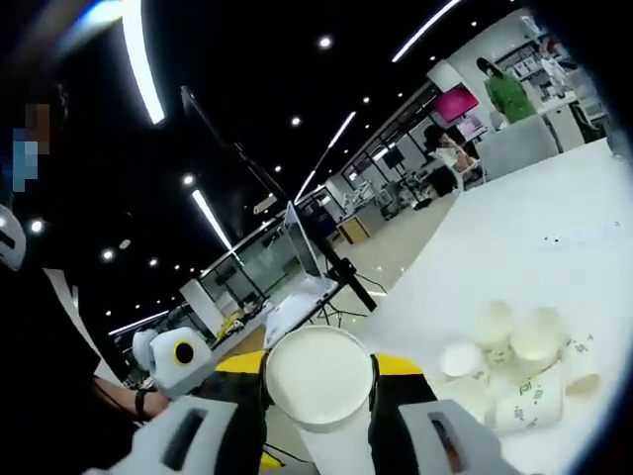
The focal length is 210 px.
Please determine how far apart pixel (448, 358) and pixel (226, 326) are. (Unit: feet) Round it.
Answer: 7 feet.
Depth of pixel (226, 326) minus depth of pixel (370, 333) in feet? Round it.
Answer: 5 feet.
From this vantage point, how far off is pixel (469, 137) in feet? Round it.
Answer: 6 feet.
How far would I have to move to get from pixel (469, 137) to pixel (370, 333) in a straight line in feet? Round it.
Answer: 9 feet.
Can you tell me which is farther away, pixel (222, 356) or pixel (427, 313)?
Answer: Pixel (222, 356).
